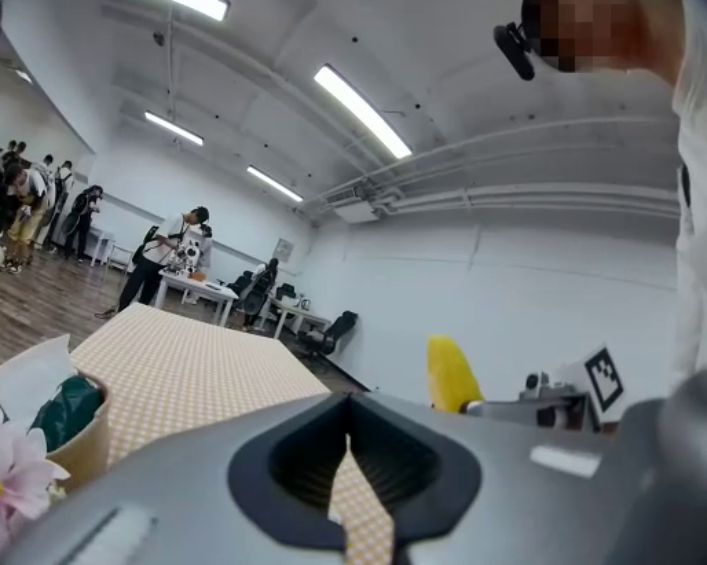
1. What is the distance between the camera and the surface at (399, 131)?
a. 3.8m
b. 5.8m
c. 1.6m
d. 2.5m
d
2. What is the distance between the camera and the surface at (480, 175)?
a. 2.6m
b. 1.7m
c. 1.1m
a
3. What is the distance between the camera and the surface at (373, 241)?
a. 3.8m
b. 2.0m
a
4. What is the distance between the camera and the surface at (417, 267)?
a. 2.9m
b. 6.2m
a
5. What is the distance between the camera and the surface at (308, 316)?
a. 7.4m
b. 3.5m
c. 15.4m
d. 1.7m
b
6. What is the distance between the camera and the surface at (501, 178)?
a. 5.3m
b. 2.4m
b
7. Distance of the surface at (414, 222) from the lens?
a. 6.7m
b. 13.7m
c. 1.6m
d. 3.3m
d
